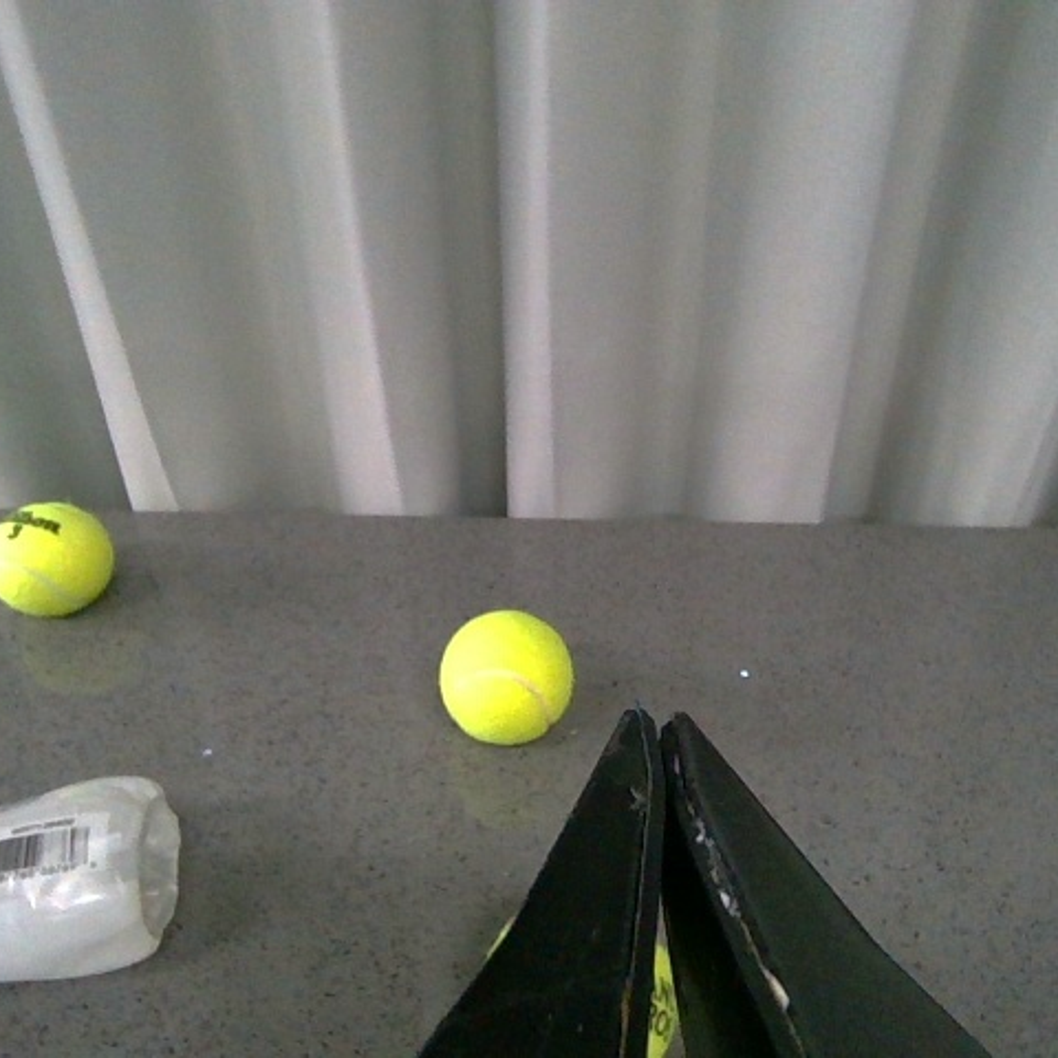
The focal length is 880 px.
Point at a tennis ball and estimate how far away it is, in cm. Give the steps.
Position in the image: (508, 671)
Edge pixels: (439, 677), (571, 677)
Size in the image = 571 - 439 = 132 px
True size ≈ 6.6 cm
Distance from the camera = focal length * true size / size in the image = 880 * 6.6 / 132 = 44.0 cm
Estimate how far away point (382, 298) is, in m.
0.55
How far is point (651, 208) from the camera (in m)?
0.55
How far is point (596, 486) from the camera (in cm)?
64.9
